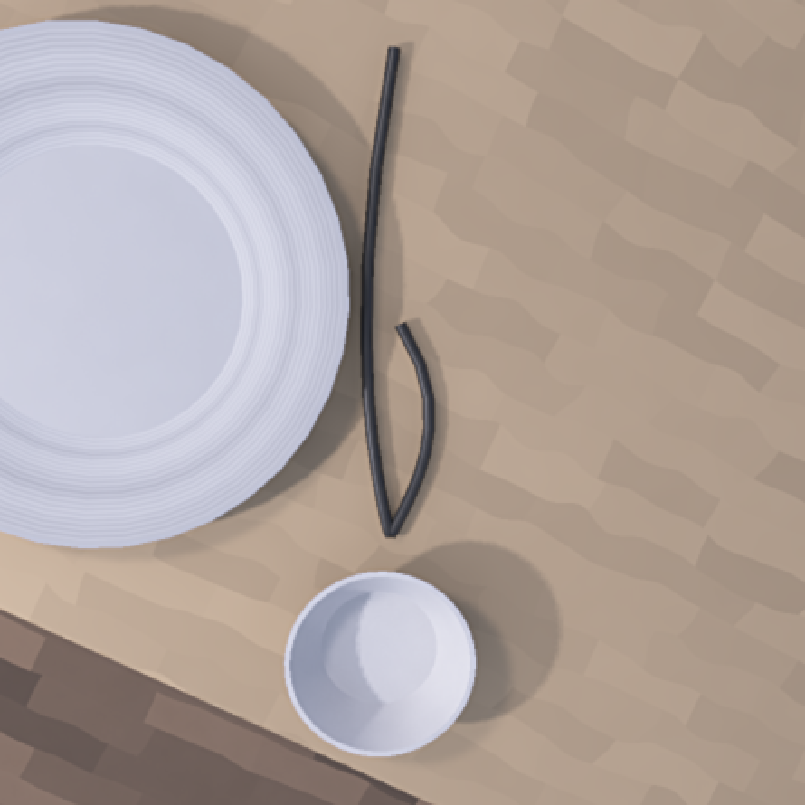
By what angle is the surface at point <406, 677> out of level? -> Approx. 0°.
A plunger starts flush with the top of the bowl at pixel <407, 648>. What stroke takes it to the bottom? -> Approx. 0.022 meters.
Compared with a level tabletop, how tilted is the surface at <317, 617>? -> Approx. 59°.
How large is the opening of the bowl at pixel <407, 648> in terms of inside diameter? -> Approx. 0.079 meters.
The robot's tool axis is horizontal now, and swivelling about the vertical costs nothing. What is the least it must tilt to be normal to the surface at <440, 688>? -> Approx. 30°.
